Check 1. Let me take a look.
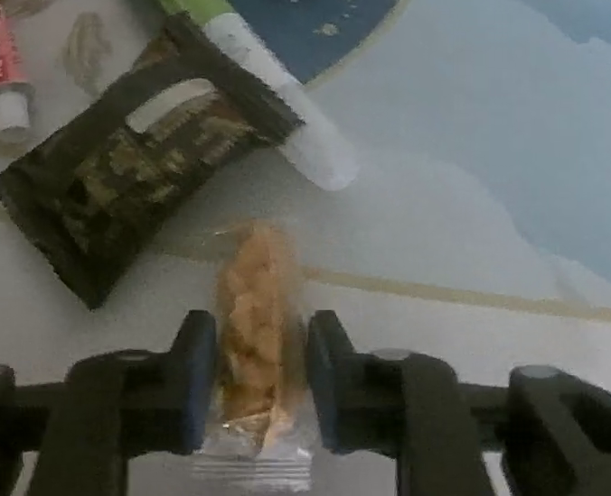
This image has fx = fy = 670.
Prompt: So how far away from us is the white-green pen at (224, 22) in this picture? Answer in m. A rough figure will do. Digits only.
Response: 0.20

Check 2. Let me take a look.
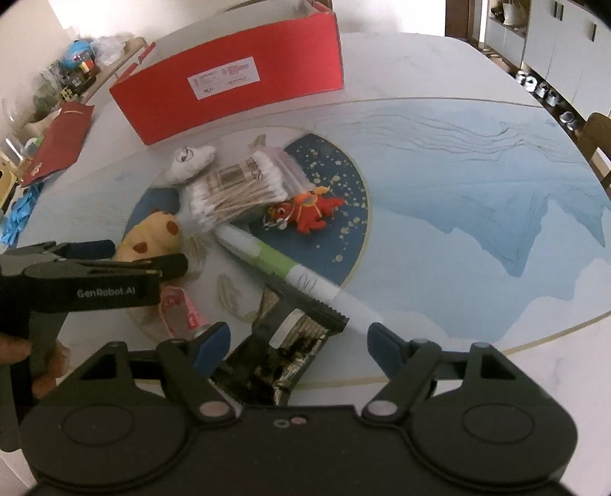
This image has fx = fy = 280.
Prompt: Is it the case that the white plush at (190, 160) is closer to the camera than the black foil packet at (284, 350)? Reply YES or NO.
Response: NO

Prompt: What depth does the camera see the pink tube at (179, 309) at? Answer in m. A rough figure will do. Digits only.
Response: 0.20

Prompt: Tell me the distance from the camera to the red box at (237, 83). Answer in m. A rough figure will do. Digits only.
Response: 0.28

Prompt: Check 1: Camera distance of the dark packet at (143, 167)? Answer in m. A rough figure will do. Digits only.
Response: 0.17

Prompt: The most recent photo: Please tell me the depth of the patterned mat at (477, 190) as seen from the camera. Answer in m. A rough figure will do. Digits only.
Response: 0.21

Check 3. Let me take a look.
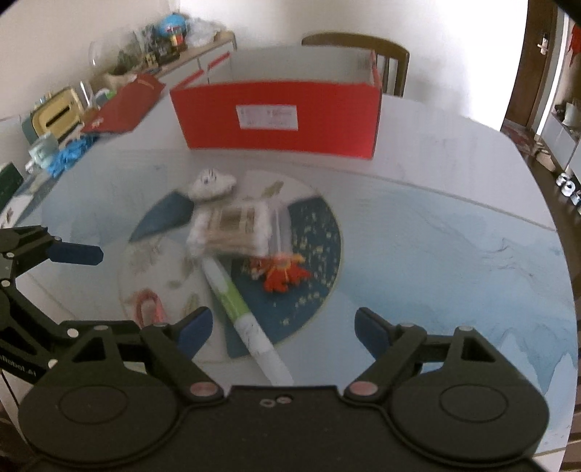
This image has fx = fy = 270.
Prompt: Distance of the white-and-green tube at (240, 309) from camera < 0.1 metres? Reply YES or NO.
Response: NO

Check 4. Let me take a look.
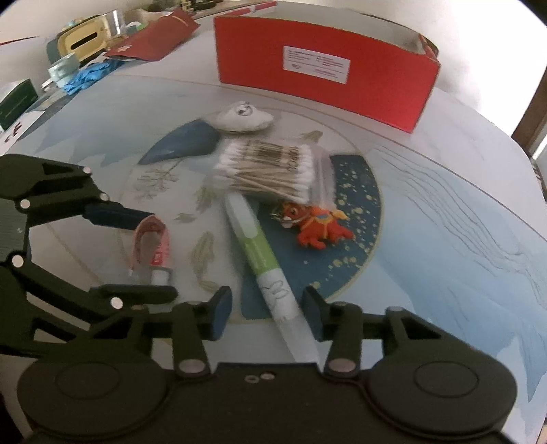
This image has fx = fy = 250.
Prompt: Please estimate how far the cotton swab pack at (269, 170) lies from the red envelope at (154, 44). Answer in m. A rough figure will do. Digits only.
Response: 0.51

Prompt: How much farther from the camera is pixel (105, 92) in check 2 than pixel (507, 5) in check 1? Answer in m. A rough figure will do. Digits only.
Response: 0.42

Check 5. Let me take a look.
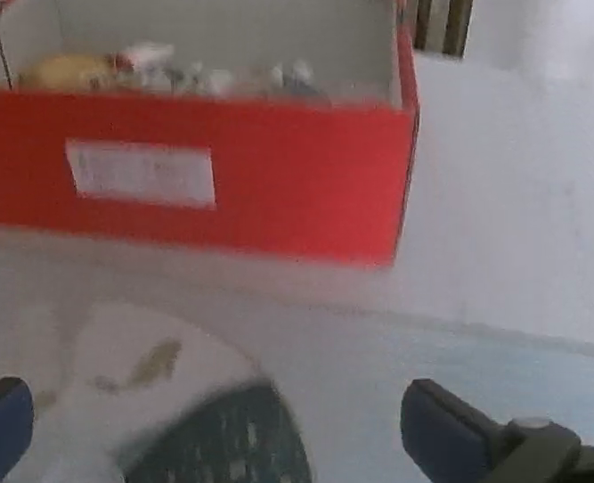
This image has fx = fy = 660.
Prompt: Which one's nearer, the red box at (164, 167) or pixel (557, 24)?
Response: red box at (164, 167)

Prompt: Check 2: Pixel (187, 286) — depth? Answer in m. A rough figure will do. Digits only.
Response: 0.21

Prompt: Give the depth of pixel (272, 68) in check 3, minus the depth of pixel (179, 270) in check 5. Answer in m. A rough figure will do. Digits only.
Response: 0.06

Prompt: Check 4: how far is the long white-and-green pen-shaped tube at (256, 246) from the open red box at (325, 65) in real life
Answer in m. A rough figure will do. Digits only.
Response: 0.23

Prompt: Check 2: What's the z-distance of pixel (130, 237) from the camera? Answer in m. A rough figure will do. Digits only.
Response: 0.19

